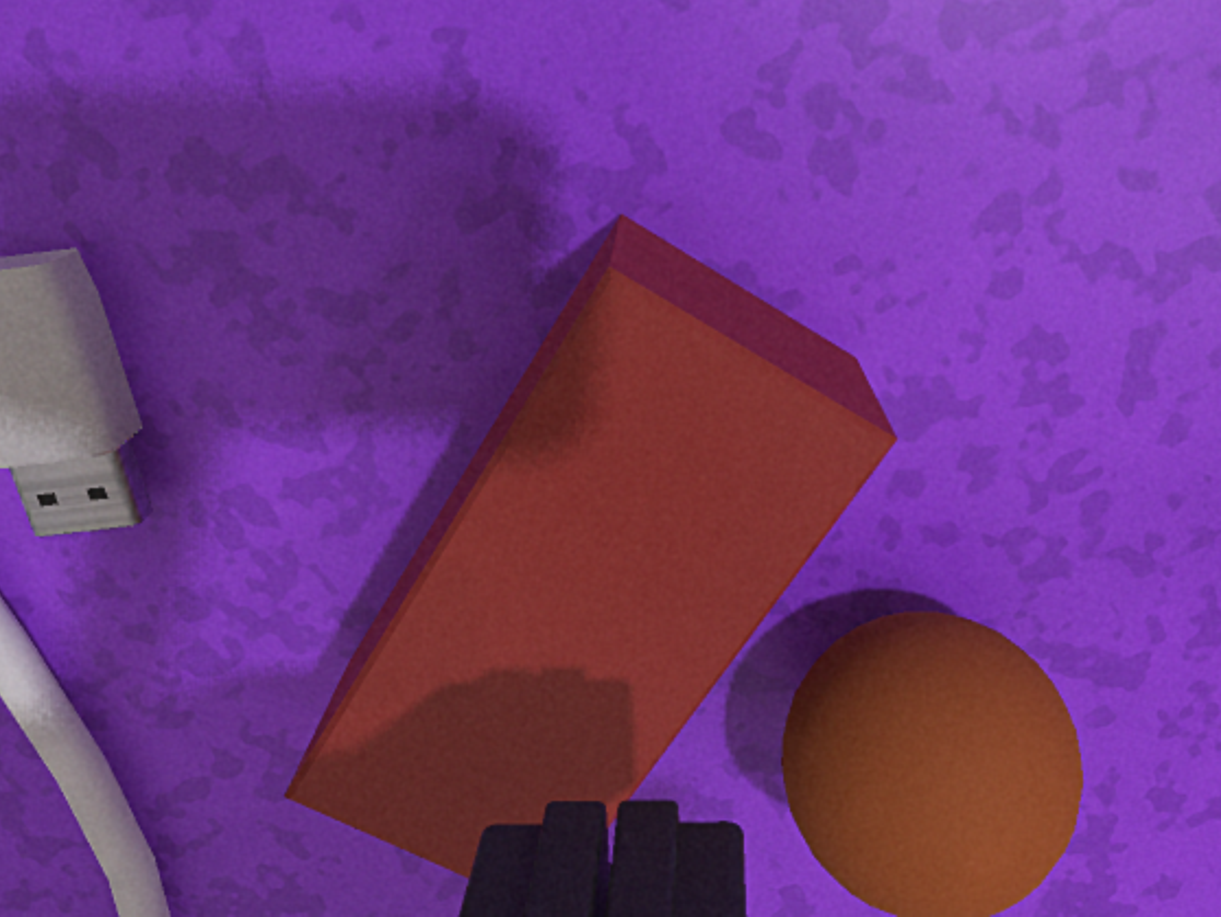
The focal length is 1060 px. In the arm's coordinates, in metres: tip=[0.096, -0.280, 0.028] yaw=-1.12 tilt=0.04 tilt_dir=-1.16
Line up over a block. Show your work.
Block: pixel (596, 556)
Spot straight below the gripper: (630, 666)
Offset right in the image ~ -0.004 m
Offset up in the image ~ 0.015 m
Image right, in the arm's axes = (cos(yaw), sin(yaw)) = (cos(-1.12), sin(-1.12)) = (0.436, -0.900)
Image up, in the arm's axes = (-sin(yaw), cos(yaw)) = (0.900, 0.436)
Move = offset right * image right + offset up * image up = -0.004 * (0.436, -0.900) + 0.015 * (0.900, 0.436) = (0.012, 0.010) m
Target = tip + move = (0.096, -0.280) + (0.012, 0.010) = (0.108, -0.270) m
Length of the move = sqrt(0.012**2 + 0.010**2) = 0.016 m
Already lined up (within 0.02 m)? 0.016 < 0.02, so yes
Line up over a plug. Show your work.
Plug: pixel (42, 386)
Spot straight below the gripper: (630, 666)
Offset right in the image ~ -0.072 m
Offset up in the image ~ 0.029 m
Image right, in the arm's axes = (cos(yaw), sin(yaw)) = (cos(-1.12), sin(-1.12)) = (0.436, -0.900)
Image up, in the arm's axes = (-sin(yaw), cos(yaw)) = (0.900, 0.436)
Move = offset right * image right + offset up * image up = -0.072 * (0.436, -0.900) + 0.029 * (0.900, 0.436) = (-0.005, 0.077) m
Target = tip + move = (0.096, -0.280) + (-0.005, 0.077) = (0.091, -0.203) m
Length of the move = sqrt((-0.005)**2 + 0.077**2) = 0.077 m
Already lined up (within 0.02 m)? 0.077 >= 0.02, so no
